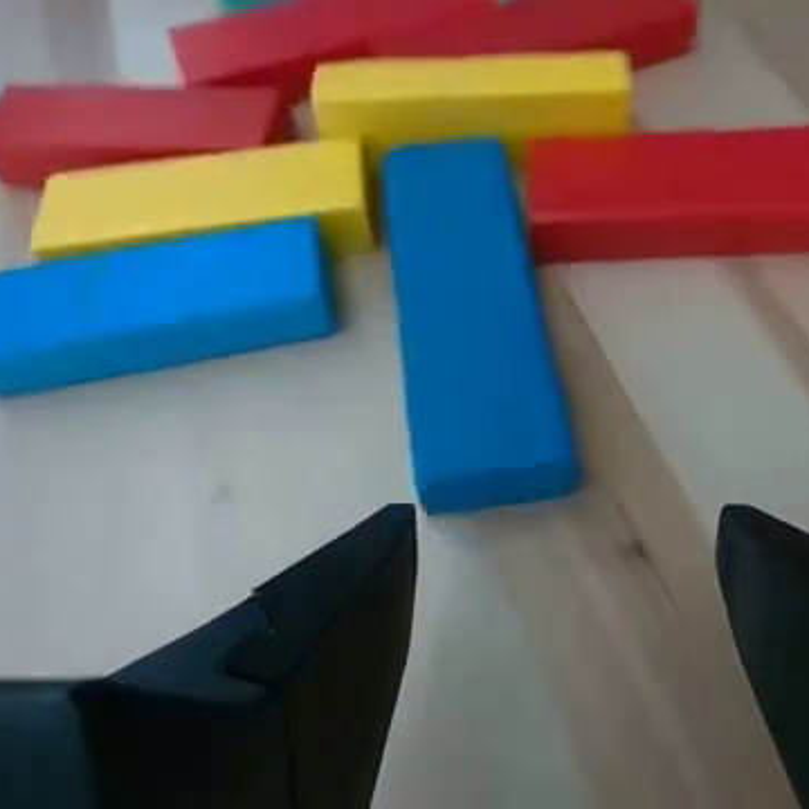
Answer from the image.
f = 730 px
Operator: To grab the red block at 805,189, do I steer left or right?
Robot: right
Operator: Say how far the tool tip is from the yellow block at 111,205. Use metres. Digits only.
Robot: 0.127
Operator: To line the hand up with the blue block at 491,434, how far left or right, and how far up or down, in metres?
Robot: 0.013 to the left, 0.007 up
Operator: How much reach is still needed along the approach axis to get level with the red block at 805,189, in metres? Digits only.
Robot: 0.072
